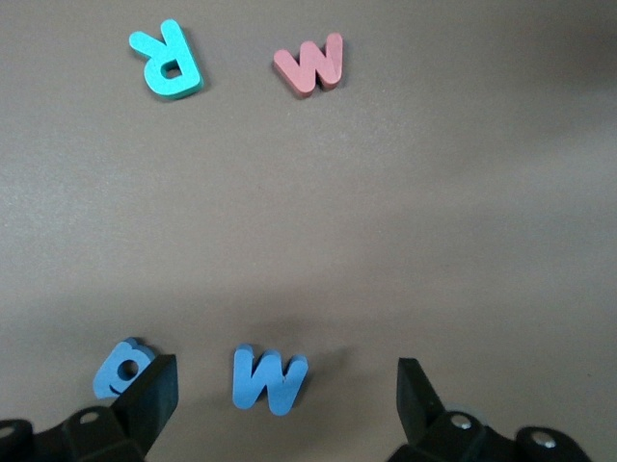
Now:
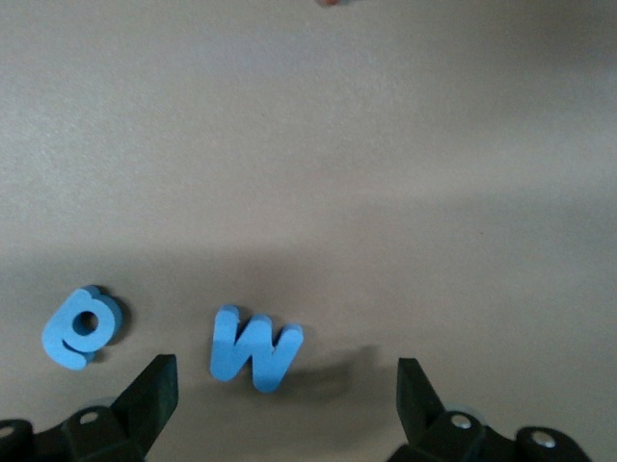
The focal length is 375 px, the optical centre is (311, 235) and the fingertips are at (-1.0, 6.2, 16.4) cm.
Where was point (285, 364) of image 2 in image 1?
[295, 389]
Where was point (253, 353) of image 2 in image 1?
[267, 383]
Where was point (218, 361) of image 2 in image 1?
[238, 392]
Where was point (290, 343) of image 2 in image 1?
[297, 371]
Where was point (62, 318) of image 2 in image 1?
[108, 367]
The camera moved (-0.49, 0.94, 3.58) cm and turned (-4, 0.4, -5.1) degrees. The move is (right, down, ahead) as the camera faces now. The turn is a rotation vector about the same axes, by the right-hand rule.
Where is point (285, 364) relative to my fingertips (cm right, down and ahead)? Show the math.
Match in image 1: (295, 389)
Lens distortion: small
With the camera's turn undone = (295, 389) rotated by (4, -0.4, 5.1) degrees = (281, 357)
Disparity in y = 357 - 364 = -7 px, too small to triangulate
Depth ≈ 16.1 cm
Right of the camera = (x - centre x) · depth / focal length = (285 - 311) · 16.1 / 375 = -1.1 cm
Down from the camera = (y - centre y) · depth / focal length = (364 - 235) · 16.1 / 375 = 5.5 cm
Offset = (right, down, depth) - fingertips = (-1.1, 5.5, 16.1) - (-1.0, 6.2, 16.4) = (-0.1, -0.7, -0.3) cm
Between the fingers? yes
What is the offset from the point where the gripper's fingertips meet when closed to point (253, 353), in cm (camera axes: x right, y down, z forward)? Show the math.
Match in image 1: (267, 383)
Lens distortion: small
With the camera's turn undone = (267, 383) rotated by (4, -0.4, 5.1) degrees = (254, 349)
Disparity in y = 349 - 353 = -4 px, too small to triangulate
Depth ≈ 15.9 cm
Right of the camera = (x - centre x) · depth / focal length = (253 - 311) · 15.9 / 375 = -2.5 cm
Down from the camera = (y - centre y) · depth / focal length = (353 - 235) · 15.9 / 375 = 5.0 cm
Offset = (right, down, depth) - fingertips = (-2.5, 5.0, 15.9) - (-1.0, 6.2, 16.4) = (-1.5, -1.2, -0.5) cm
Between the fingers? maybe
